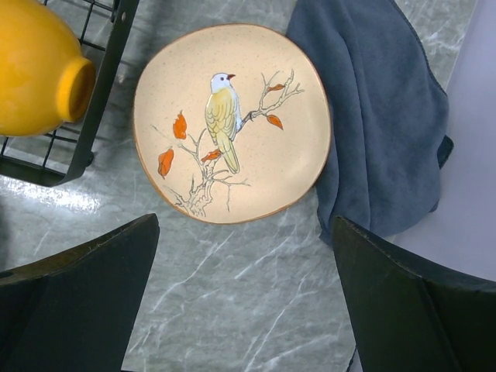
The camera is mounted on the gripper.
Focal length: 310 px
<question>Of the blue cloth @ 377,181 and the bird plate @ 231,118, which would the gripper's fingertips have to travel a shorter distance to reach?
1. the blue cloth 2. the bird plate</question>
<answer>2</answer>
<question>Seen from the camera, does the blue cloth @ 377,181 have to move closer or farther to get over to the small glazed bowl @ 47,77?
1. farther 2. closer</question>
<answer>2</answer>
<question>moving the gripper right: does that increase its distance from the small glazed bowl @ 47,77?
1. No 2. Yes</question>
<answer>2</answer>
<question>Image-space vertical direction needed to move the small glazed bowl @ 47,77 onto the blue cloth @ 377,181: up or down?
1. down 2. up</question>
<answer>1</answer>
